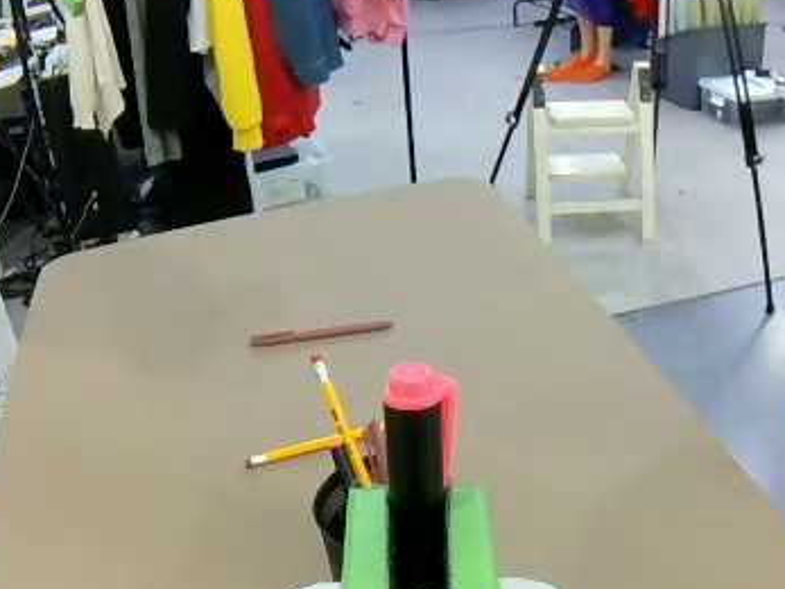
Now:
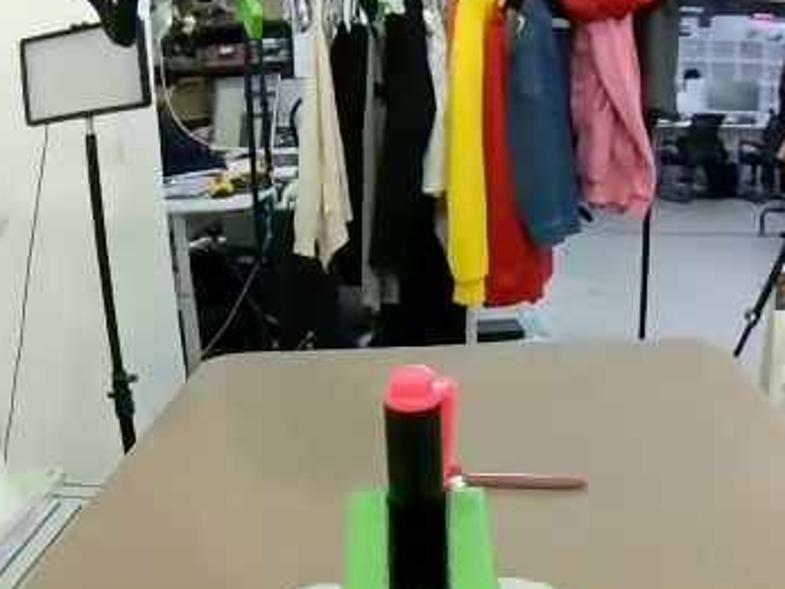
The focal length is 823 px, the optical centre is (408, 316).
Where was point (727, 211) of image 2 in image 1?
[479, 4]
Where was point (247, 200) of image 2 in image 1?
[12, 76]
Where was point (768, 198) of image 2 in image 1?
out of view
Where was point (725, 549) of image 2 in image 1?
[509, 363]
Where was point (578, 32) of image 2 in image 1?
out of view
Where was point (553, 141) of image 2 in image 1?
out of view
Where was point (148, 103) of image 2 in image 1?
out of view
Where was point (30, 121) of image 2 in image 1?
out of view
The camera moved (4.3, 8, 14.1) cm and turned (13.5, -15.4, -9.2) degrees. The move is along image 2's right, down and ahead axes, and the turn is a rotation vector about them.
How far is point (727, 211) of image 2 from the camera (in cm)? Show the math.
Same point in image 1: (479, 4)
Lens distortion: too large to triangulate
Estimated depth: about 591.5 cm
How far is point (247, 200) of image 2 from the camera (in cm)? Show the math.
Same point in image 1: (12, 76)
Lens distortion: too large to triangulate
Estimated depth: about 311.6 cm
